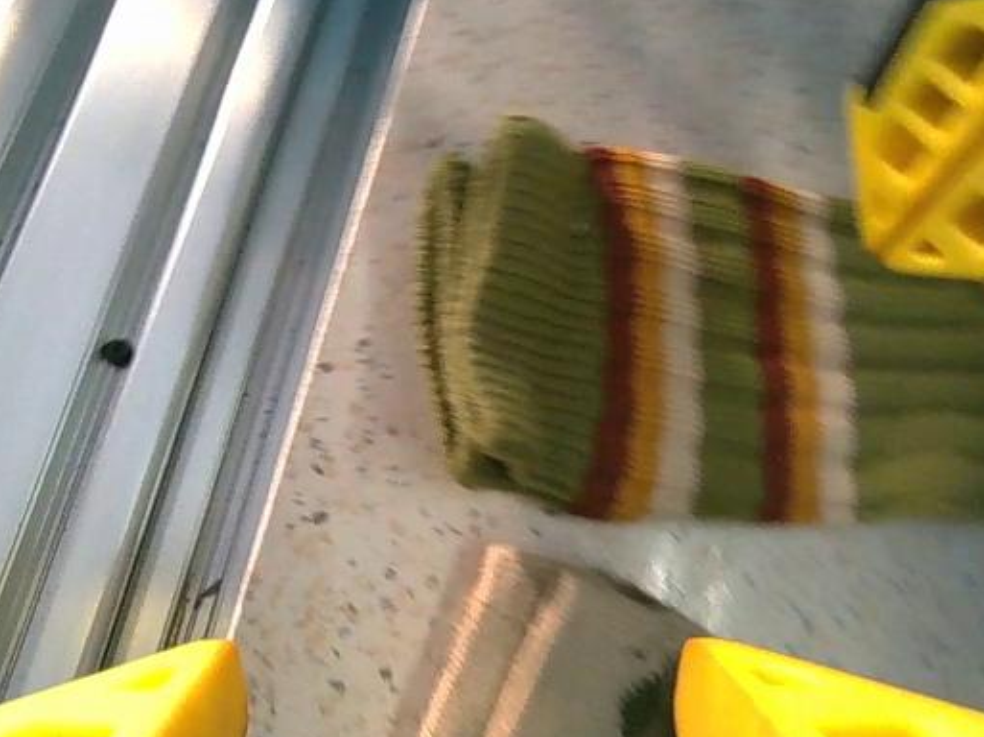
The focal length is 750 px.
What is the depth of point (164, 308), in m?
0.160
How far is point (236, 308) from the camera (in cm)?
16.4
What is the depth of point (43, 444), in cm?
14.6
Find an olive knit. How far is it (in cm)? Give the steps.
Position in the image: (662, 334)
Edges: (738, 518), (742, 177)
Span in the image = √((742 - 738)² + (518 - 177)²) = 341 px
Actual span ≈ 8.8 cm
Distance = focal length × actual span / span in the image = 750 × 8.8 / 341 = 19.4 cm
